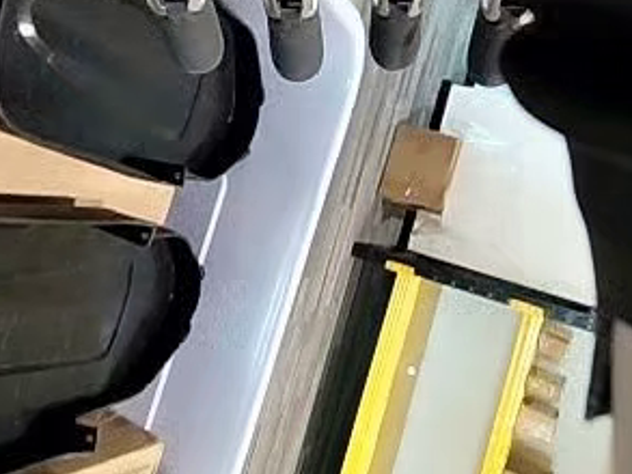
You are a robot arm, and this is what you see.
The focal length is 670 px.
The actual distance between the surface at (497, 276) and the surface at (113, 162) is close to 53.3 in.
Looking through the camera, the surface at (389, 276) is about 63.1 in away.
Looking through the camera, the surface at (497, 276) is about 62.8 in away.
Seen from the camera, the surface at (147, 201) lies at a depth of 17.3 in.
Between the surface at (113, 162) and the surface at (162, 365), the one that lies farther from the camera is the surface at (162, 365).
Along the camera's viewing axis, the surface at (44, 29) is 12.3 in out.
Going straight from the surface at (389, 276) to the surface at (162, 365) covers 45.9 in.
